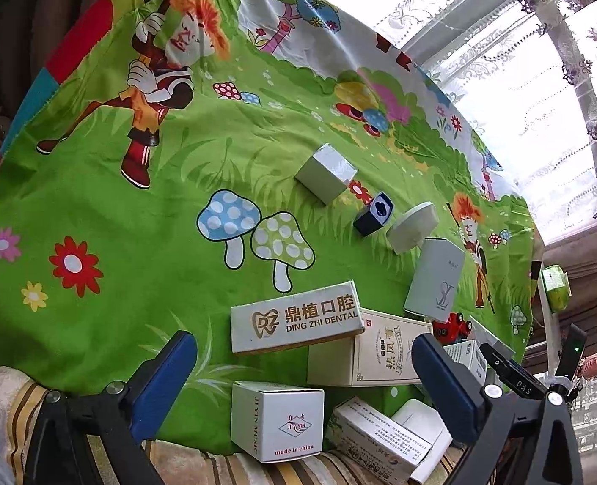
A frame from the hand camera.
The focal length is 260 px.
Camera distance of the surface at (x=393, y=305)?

I'd say 0.25 metres.

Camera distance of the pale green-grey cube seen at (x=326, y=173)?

I'd say 0.23 metres.

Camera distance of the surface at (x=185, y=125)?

I'd say 0.19 metres.

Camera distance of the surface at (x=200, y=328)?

I'd say 0.15 metres.

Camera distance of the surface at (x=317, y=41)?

I'd say 0.34 metres.

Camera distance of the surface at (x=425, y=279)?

I'd say 0.24 metres.

